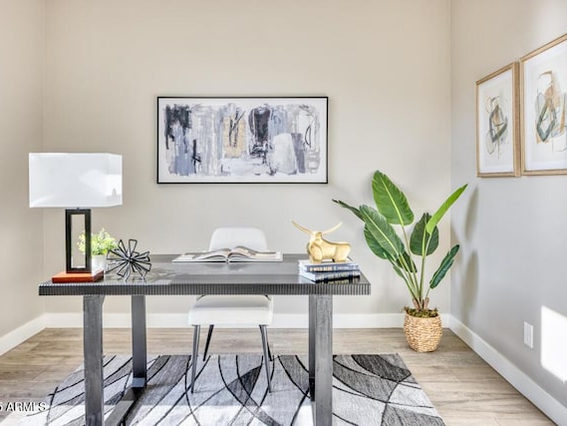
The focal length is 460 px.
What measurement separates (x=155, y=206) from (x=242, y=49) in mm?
1434

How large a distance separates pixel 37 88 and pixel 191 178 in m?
1.39

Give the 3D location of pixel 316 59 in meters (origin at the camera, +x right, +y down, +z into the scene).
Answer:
(0.26, -1.23, 3.64)

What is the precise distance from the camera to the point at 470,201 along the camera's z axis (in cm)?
326

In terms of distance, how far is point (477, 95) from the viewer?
123 inches

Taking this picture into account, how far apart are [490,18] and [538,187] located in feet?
4.10

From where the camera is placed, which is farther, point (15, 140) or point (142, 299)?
point (15, 140)

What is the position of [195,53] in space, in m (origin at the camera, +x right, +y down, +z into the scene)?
(-0.70, -1.27, 3.66)

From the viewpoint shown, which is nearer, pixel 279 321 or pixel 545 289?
pixel 545 289

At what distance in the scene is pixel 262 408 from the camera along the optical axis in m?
2.33

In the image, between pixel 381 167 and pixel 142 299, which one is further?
pixel 381 167

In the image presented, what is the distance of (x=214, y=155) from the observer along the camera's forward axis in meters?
3.64

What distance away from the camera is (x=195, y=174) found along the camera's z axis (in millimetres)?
3652

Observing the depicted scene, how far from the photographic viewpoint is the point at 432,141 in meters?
3.65

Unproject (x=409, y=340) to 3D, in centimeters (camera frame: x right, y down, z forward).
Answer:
(88, 90, 319)

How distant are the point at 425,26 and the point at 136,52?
2.32 metres

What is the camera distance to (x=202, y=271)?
216 cm

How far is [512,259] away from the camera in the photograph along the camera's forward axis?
2647mm

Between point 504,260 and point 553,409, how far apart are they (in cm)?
86

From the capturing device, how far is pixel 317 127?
363 cm

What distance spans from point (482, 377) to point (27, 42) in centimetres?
393
